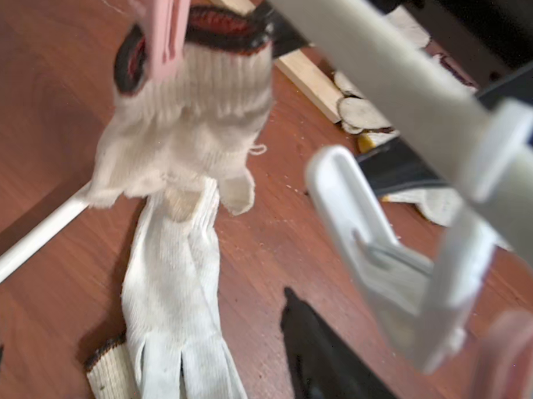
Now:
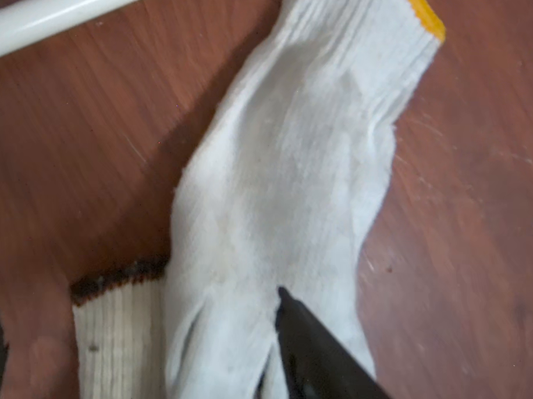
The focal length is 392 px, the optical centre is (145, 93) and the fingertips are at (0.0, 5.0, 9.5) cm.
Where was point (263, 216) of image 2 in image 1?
[163, 293]
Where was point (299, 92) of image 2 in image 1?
[163, 229]
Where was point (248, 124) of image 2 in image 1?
[146, 251]
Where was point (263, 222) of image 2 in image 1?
[164, 295]
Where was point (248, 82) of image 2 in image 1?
[142, 230]
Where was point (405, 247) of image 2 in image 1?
[240, 285]
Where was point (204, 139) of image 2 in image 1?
[128, 265]
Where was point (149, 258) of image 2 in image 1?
[117, 334]
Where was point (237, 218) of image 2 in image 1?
[153, 297]
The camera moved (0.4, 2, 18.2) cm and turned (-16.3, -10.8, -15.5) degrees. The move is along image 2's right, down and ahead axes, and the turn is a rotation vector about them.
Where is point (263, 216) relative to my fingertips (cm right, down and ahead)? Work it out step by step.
Match in image 1: (163, 293)
Lens distortion: small, but non-square pixels can throw off triangulation
Depth by eye: about 13.5 cm
Right of the camera: about 4.1 cm
Down from the camera: about 3.9 cm
Offset = (right, down, depth) - fingertips = (4.1, 3.9, 13.5) - (0.0, 5.0, 9.5) = (4.1, -1.1, 4.0) cm
Between the fingers? no
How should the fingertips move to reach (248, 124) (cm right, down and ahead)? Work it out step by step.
Match in image 1: (146, 251)
Lens distortion: small, but non-square pixels can throw off triangulation
Depth by eye: about 14.4 cm
Right of the camera = (x - centre x) * depth / focal length = (248 - 145) * 14.4 / 392 = 3.8 cm
Down from the camera = (y - centre y) * depth / focal length = (124 - 93) * 14.4 / 392 = 1.1 cm
Offset = (right, down, depth) - fingertips = (3.8, 1.1, 14.4) - (0.0, 5.0, 9.5) = (3.8, -3.9, 4.9) cm
Between the fingers? no
